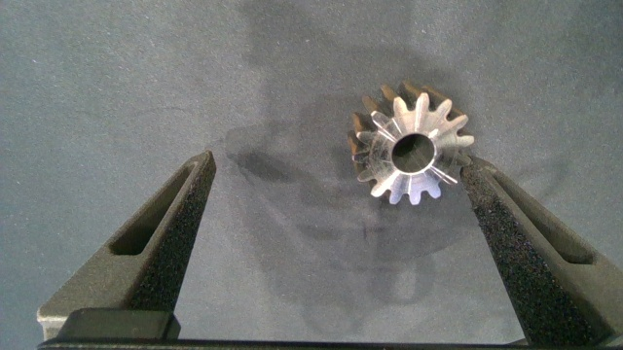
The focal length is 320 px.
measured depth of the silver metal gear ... 4.4 inches
